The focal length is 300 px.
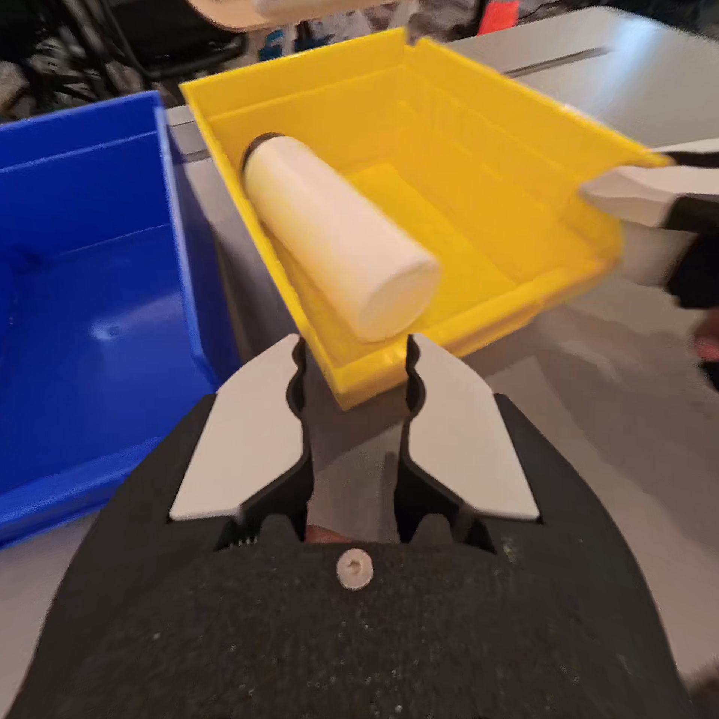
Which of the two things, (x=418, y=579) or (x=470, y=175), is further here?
(x=470, y=175)

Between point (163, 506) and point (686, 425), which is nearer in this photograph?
point (163, 506)

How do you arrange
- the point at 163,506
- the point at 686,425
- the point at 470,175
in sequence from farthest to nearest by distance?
the point at 470,175, the point at 686,425, the point at 163,506

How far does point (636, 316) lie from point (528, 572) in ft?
0.877

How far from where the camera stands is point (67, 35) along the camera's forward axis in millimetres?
1736

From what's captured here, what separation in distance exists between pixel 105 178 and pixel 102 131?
38 millimetres

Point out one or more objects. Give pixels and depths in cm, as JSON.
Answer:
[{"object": "blue bin", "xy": [97, 272], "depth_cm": 29.3}, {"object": "white bottle", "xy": [334, 241], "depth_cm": 19.5}, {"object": "yellow bin", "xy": [311, 90], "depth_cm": 28.0}, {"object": "black lid", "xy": [258, 140], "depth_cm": 25.5}]

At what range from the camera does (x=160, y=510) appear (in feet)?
0.201

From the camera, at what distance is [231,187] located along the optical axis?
0.179 m

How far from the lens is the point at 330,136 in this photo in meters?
0.312

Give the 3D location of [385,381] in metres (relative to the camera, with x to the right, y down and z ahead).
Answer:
(0.015, 0.013, 0.171)

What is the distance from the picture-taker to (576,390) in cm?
20.7

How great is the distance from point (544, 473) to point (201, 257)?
8.36 inches

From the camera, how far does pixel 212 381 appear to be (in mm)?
132

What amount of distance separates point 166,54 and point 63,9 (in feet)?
2.694

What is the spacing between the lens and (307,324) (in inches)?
5.56

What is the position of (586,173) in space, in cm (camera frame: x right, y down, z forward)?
(14.2, -11.6, 18.8)

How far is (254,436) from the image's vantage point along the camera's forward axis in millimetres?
77
